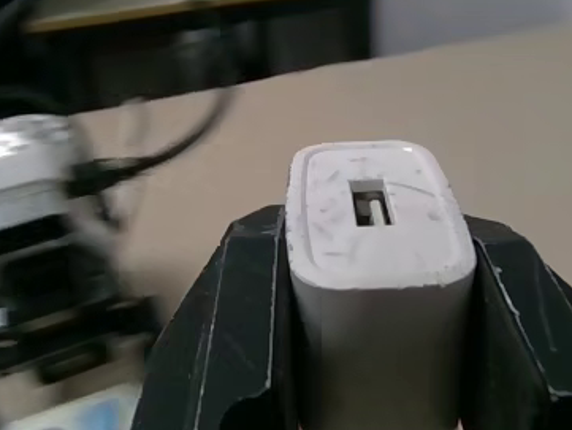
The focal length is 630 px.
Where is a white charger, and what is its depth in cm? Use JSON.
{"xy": [382, 261], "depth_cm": 7.1}
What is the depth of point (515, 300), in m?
0.067
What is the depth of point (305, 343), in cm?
7.4
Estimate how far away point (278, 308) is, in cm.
6.6
